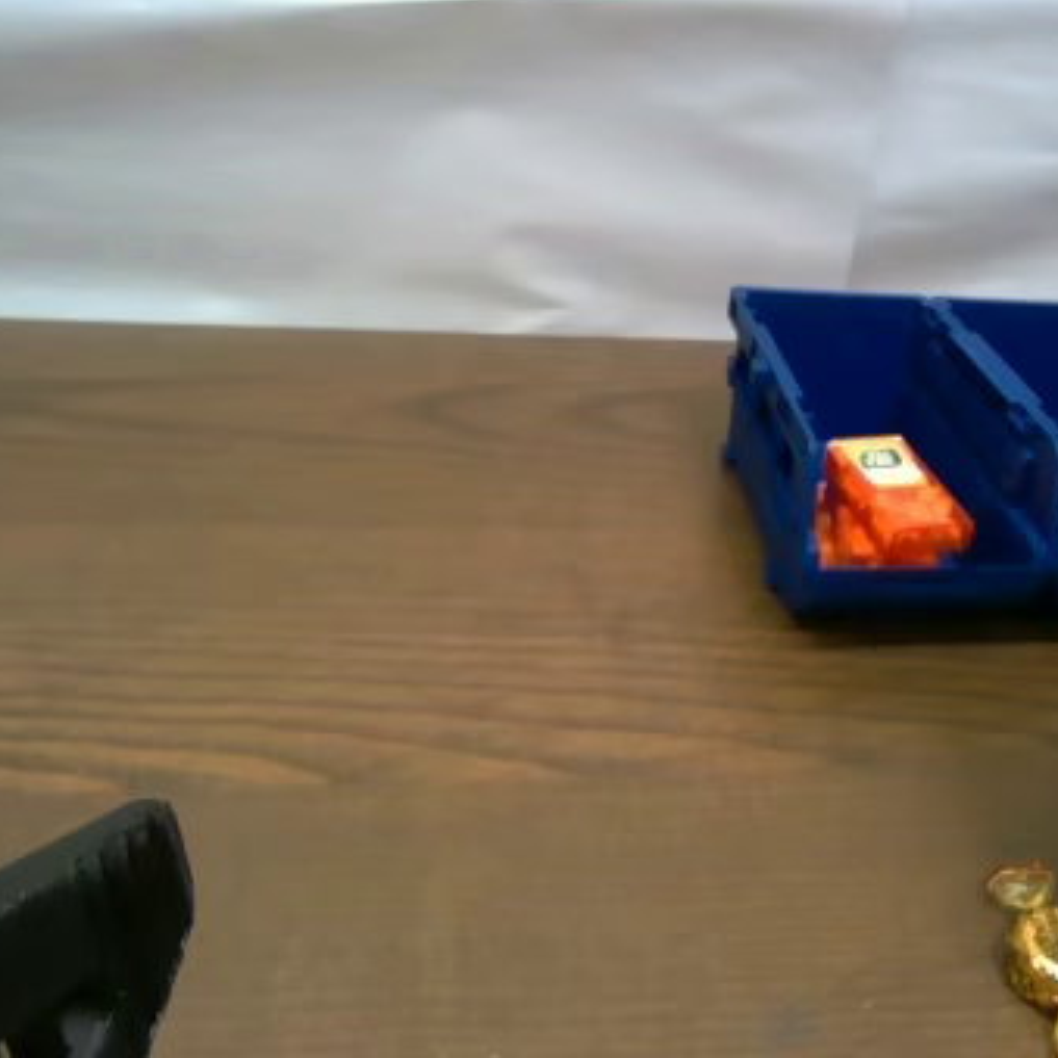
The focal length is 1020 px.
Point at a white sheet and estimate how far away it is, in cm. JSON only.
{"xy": [376, 132], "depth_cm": 53.7}
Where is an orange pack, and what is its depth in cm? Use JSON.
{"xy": [881, 485], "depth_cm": 40.3}
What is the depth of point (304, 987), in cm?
25.8
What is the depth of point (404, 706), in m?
0.35
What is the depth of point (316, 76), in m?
0.52
